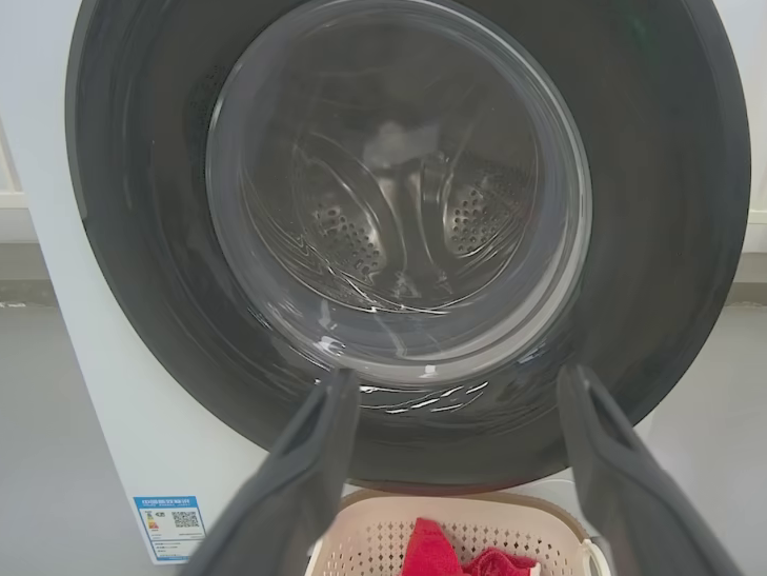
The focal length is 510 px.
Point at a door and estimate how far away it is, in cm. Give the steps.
Pixel: (679, 195)
Endpoints: (80, 210), (747, 210)
Apparent size = 747 - 80 = 667 px
True size ≈ 45.7 cm
Distance from the camera = focal length × true size / apparent size = 510 × 45.7 / 667 = 34.9 cm
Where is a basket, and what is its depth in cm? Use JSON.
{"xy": [375, 507], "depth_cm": 55.6}
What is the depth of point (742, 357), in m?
1.13
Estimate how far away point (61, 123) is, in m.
0.38
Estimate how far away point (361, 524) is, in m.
0.56
